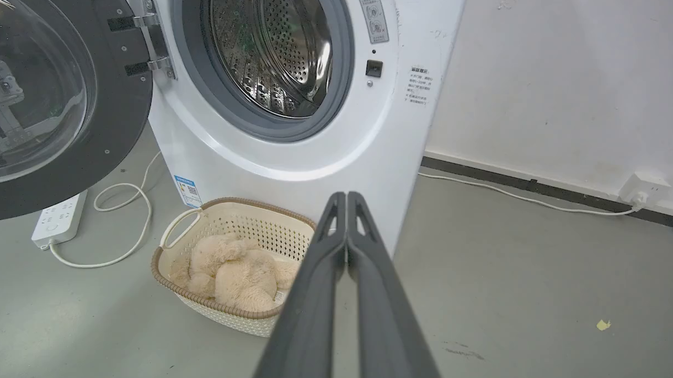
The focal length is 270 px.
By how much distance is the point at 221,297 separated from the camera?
1.738ft

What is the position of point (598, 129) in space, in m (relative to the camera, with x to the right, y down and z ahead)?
(0.771, -0.174, 0.757)

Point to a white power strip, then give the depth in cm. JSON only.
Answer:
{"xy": [57, 220], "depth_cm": 74.2}

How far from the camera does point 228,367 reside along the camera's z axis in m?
0.51

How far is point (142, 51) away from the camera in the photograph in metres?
0.47

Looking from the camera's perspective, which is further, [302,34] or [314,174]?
[302,34]

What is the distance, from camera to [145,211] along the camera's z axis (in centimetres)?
81.4

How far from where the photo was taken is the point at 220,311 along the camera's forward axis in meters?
0.45

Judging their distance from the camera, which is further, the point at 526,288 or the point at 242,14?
the point at 526,288

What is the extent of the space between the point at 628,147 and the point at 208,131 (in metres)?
1.16

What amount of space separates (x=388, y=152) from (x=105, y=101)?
0.50m

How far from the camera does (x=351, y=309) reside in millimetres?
594

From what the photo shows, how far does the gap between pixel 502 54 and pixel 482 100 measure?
0.445ft

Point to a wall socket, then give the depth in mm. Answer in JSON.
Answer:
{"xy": [642, 189], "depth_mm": 772}

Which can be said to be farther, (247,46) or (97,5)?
(247,46)

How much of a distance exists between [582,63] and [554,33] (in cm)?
11.4

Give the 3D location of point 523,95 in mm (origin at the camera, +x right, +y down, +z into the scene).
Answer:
(553, -277, 778)

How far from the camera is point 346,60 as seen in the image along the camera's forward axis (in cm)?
39.1

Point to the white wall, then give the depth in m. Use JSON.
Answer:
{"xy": [567, 71], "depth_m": 0.703}

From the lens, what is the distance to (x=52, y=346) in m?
0.52
